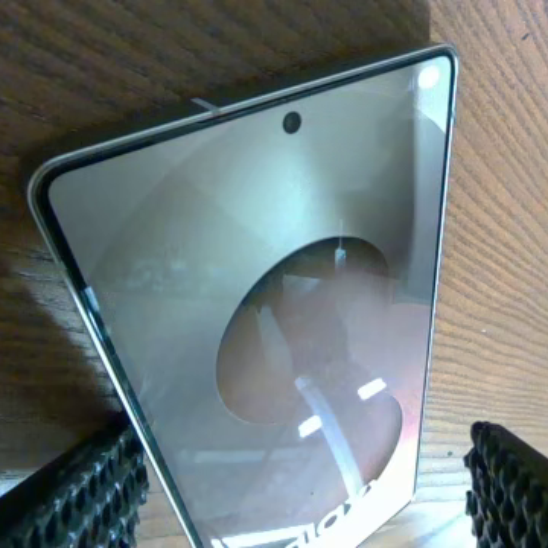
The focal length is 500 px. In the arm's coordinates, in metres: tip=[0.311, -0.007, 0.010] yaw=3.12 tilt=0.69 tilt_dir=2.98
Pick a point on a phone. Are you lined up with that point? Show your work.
Phone: at (241, 223)
Going straight down, the gripper lands at: (265, 404)
Error right in the picture ≈ -0.003 m
Error up in the picture ≈ 0.044 m
Picture right, in the arm's axes = (cos(yaw), sin(yaw)) = (cos(3.12), sin(3.12)) = (-1.000, 0.022)
Picture up, in the arm's axes = (-sin(yaw), cos(yaw)) = (-0.022, -1.000)
Move = error right * picture right + error up * picture up = -0.003 * (-1.000, 0.022) + 0.044 * (-0.022, -1.000) = (0.002, -0.044) m
New position = tip + move = (0.311, -0.007) + (0.002, -0.044) = (0.313, -0.051) m
Length of the move = sqrt(0.002^2 + (-0.044)^2) = 0.044 m
Lined up (within 0.02 m)? 0.044 >= 0.02, so no
